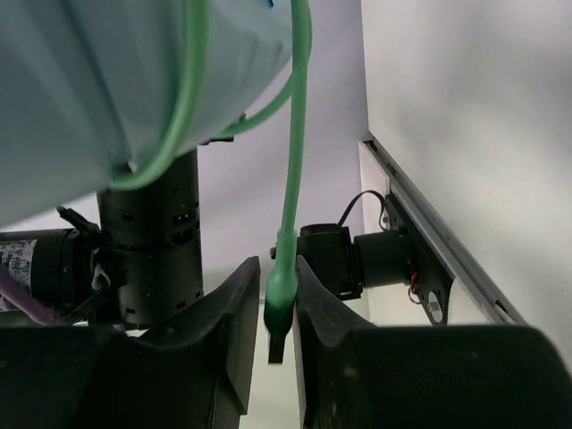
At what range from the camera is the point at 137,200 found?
187mm

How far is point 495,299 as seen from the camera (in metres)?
0.23

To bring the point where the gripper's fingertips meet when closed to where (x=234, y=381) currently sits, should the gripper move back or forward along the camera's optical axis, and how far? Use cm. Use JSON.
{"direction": "back", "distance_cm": 7.4}

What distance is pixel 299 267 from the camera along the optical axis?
12.6 cm

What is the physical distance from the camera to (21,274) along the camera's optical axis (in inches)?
7.38

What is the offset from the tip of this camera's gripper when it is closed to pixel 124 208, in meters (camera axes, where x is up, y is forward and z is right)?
(0.024, 0.040, -0.082)

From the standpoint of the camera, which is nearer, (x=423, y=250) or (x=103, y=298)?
(x=103, y=298)

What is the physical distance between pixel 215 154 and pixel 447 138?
45.8 centimetres

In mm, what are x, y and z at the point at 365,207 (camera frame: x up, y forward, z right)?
(18, 688, 150)

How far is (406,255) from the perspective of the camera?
38.8 cm

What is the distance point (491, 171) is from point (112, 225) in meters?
0.22

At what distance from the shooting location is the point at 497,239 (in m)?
0.21

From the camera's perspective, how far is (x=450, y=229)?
0.950ft

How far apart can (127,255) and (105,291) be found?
30 millimetres

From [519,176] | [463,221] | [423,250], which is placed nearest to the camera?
[519,176]

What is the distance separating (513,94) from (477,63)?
39mm

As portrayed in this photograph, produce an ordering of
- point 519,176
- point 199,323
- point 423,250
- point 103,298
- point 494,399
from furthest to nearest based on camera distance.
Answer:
point 423,250 > point 103,298 > point 519,176 > point 199,323 > point 494,399

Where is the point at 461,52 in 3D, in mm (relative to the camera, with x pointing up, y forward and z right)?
(102, 216, 107)

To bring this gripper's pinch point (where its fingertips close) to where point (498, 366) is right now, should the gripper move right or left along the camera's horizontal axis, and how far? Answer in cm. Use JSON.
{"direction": "right", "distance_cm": 2.4}

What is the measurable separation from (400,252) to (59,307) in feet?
1.04

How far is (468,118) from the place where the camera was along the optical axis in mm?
223

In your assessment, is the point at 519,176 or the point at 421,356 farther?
the point at 519,176

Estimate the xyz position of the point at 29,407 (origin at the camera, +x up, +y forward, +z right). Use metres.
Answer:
(-0.016, 0.029, -0.022)

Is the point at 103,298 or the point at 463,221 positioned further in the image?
the point at 463,221

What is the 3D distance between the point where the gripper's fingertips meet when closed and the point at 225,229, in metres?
0.57

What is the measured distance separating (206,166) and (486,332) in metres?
0.65

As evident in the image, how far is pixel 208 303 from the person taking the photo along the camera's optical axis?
0.09m
